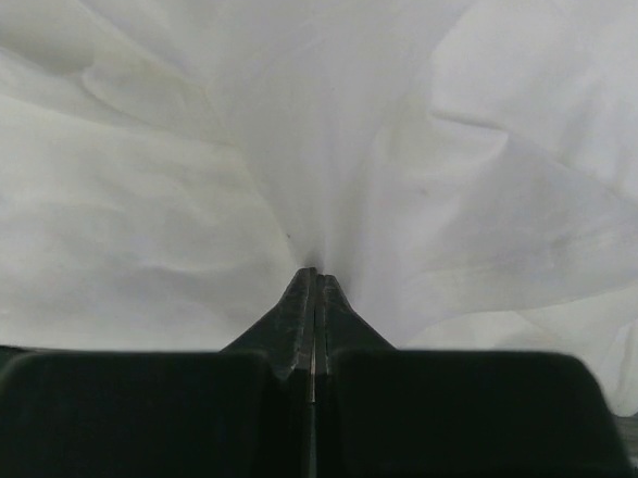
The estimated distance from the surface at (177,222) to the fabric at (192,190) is 0.014 m.
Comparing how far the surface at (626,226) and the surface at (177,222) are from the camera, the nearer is the surface at (177,222).
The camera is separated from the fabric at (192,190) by 0.162 m.
